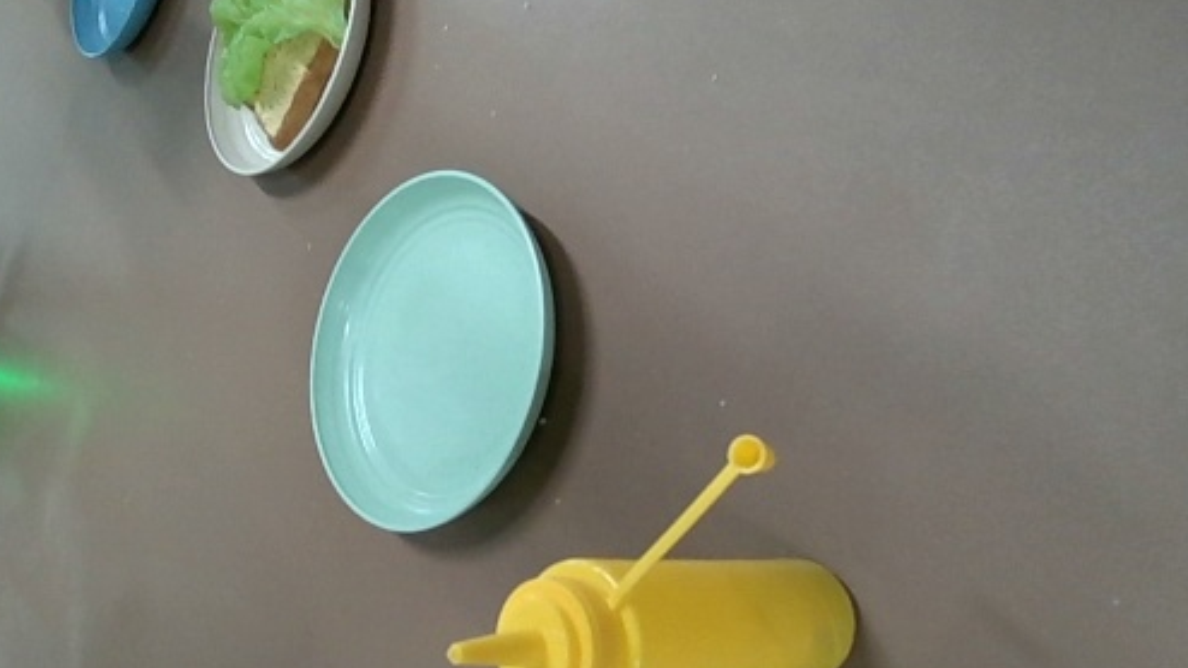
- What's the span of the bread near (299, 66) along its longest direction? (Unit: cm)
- 7.4 centimeters
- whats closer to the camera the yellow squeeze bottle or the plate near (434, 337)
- The yellow squeeze bottle
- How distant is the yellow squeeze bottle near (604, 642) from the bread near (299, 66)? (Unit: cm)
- 52.3 centimeters
